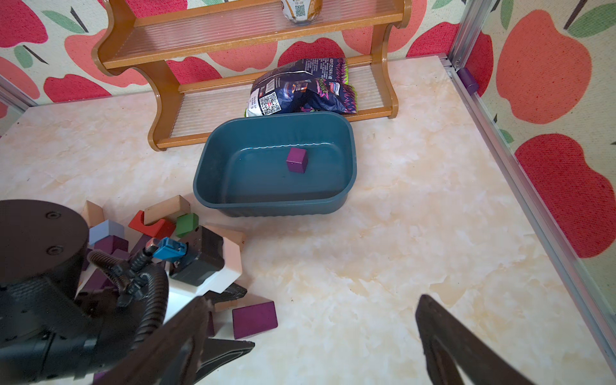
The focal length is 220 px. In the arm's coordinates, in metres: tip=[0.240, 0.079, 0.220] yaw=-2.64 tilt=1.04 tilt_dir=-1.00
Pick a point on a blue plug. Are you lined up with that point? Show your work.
Blue plug: at (169, 249)
Going straight down, the gripper lands at: (330, 326)
Error right in the picture ~ -0.130 m
Error up in the picture ~ 0.048 m
Picture right, in the arm's axes = (cos(yaw), sin(yaw)) = (cos(-2.64), sin(-2.64)) = (-0.877, -0.481)
Picture up, in the arm's axes = (-sin(yaw), cos(yaw)) = (0.481, -0.877)
Move = error right * picture right + error up * picture up = -0.130 * (-0.877, -0.481) + 0.048 * (0.481, -0.877) = (0.137, 0.020) m
Target = tip + move = (0.240, 0.079) + (0.137, 0.020) = (0.377, 0.099) m
Distance to move = sqrt(0.137**2 + 0.020**2) = 0.138 m
Lined up (within 0.02 m)? 0.138 >= 0.02, so no
